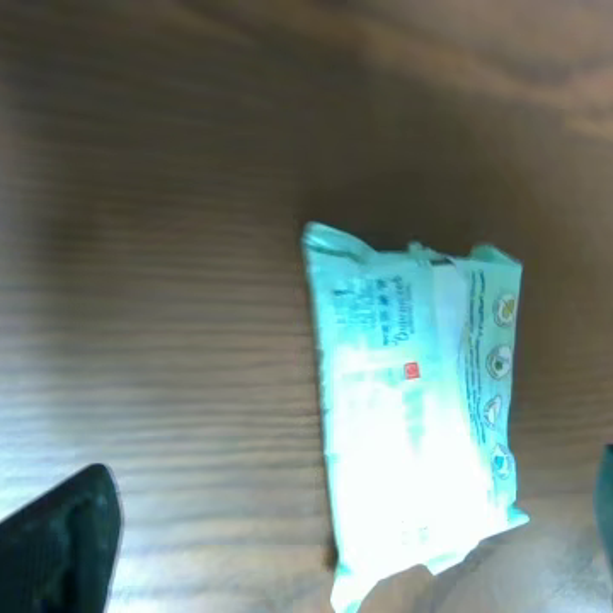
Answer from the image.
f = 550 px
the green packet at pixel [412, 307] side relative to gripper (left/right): right
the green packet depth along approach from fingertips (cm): 9
